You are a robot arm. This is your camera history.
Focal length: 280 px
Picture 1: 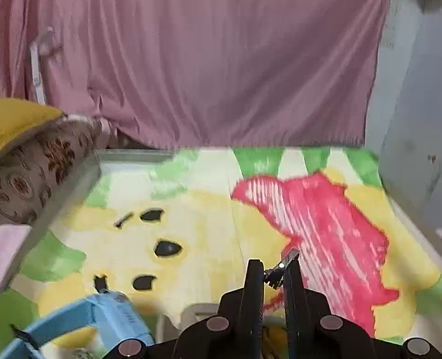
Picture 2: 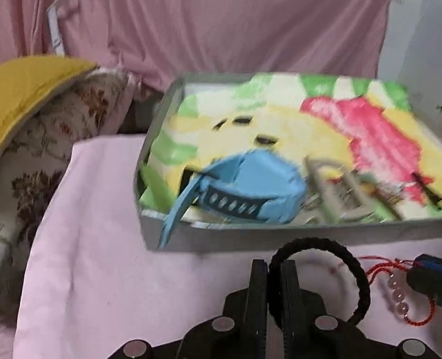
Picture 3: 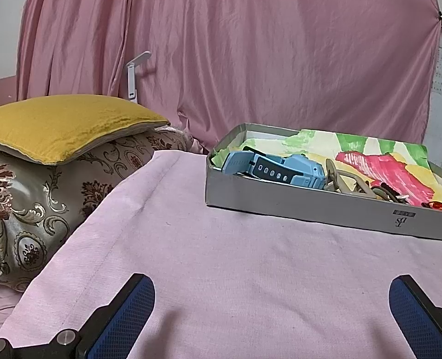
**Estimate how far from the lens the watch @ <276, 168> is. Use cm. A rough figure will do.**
24 cm

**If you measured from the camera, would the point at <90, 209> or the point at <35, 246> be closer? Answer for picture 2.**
the point at <35, 246>

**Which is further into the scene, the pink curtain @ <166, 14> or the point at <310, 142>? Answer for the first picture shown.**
the point at <310, 142>

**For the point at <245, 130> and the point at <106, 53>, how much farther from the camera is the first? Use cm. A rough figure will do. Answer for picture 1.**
21 cm

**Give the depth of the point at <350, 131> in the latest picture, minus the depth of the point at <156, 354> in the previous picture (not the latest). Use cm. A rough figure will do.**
122 cm

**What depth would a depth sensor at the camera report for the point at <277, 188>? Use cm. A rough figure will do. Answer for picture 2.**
18 cm

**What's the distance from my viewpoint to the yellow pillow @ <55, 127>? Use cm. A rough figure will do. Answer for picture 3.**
47 cm

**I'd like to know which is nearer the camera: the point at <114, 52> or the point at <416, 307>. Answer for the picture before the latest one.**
the point at <416, 307>

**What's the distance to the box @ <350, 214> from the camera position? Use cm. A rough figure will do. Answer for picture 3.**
23 cm

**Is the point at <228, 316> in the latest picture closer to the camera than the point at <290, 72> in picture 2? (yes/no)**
yes

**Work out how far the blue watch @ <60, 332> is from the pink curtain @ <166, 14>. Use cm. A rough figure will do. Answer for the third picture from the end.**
115 cm

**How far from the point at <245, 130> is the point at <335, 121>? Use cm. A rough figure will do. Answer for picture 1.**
44 cm

